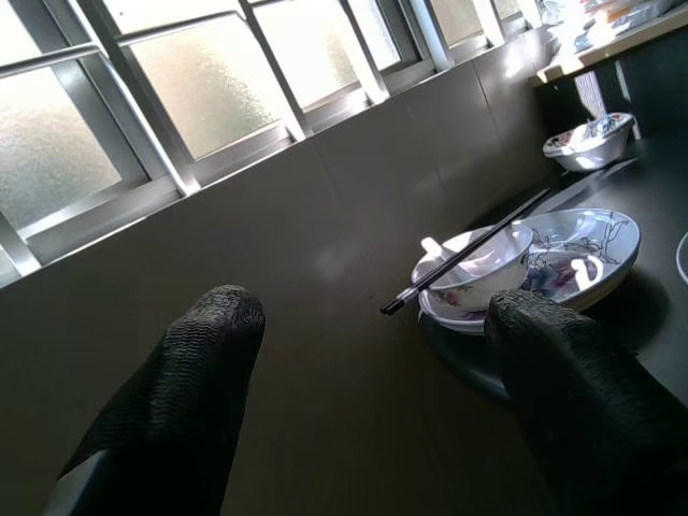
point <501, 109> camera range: 810 mm
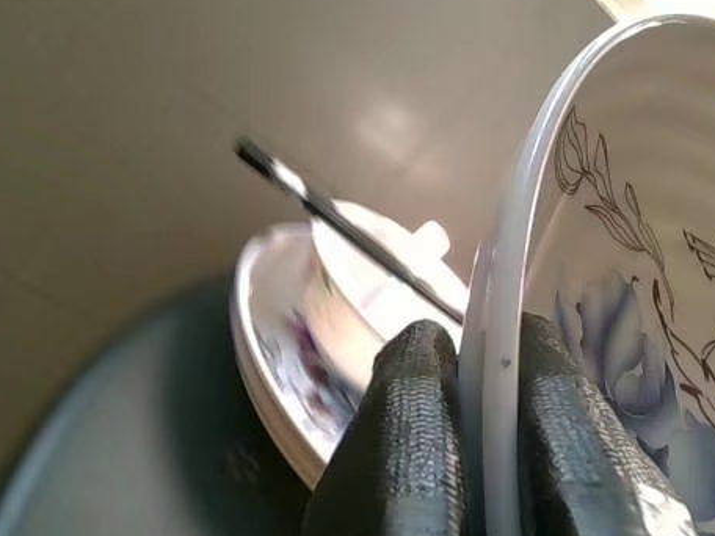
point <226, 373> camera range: 291 mm
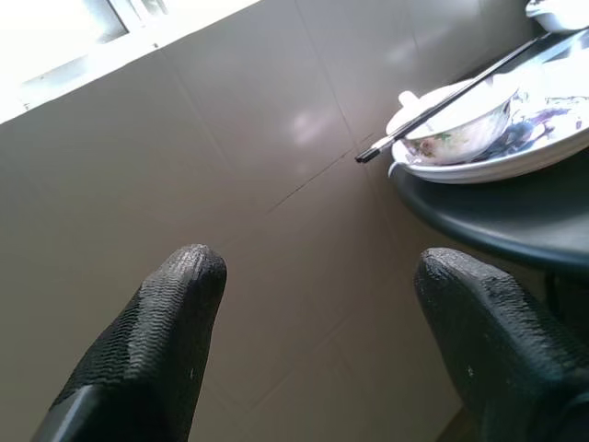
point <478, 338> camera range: 72 mm
